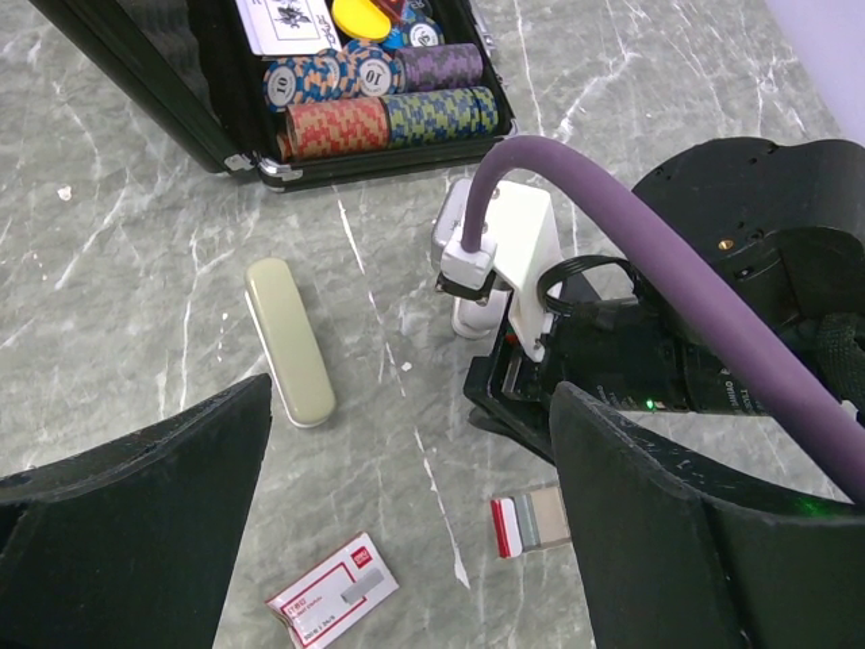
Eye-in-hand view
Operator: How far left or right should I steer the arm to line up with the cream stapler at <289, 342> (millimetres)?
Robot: 80 mm to the left
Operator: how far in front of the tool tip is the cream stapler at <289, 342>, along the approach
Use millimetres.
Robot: Approx. 112 mm
